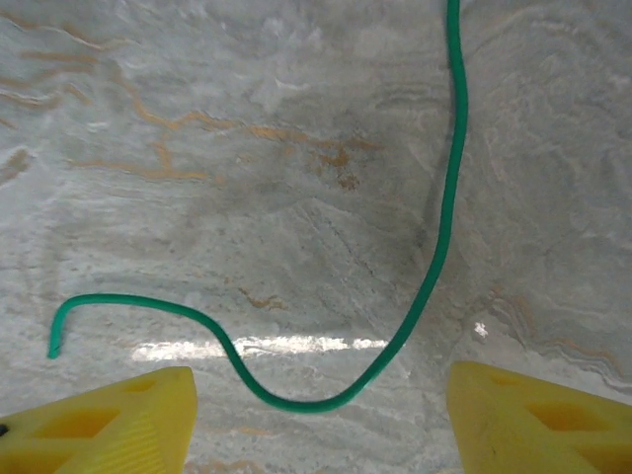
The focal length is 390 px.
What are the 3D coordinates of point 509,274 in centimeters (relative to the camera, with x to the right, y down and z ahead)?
(5.6, 1.1, 11.2)

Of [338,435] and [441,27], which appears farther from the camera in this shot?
[338,435]

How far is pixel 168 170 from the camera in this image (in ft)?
0.373

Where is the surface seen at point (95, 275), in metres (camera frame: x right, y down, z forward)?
(-0.071, 0.012, 0.123)

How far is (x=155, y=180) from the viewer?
0.376 ft

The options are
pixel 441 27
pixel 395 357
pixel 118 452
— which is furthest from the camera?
pixel 395 357

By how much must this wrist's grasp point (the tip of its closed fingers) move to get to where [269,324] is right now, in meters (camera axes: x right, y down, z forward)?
(-0.016, -0.008, 0.028)

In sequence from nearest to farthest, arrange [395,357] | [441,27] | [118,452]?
[118,452]
[441,27]
[395,357]

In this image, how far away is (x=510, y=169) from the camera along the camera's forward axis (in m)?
0.106

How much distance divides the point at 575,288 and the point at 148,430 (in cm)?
11.6

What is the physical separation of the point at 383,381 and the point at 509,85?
0.094 metres

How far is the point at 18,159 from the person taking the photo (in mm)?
117

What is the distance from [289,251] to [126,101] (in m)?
0.064

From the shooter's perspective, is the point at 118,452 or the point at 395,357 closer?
the point at 118,452

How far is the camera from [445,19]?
0.327 ft

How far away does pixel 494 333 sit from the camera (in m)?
0.116

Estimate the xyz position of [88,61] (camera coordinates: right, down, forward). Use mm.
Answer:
(-65, -50, 109)

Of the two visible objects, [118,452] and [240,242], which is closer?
[118,452]

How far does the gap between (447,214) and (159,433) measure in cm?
8.9

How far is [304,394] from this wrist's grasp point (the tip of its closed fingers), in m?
0.036

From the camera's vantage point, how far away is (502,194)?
0.353 ft

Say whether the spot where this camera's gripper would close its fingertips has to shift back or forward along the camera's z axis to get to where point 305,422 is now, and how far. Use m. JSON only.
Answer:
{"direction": "forward", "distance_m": 0.034}

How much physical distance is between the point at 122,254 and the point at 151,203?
19 mm

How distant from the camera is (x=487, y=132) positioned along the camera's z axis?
105mm

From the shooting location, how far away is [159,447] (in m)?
0.076

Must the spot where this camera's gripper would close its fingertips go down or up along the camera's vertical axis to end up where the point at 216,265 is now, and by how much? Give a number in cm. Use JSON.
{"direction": "up", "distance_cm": 2.7}

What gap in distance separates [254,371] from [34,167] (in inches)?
3.67
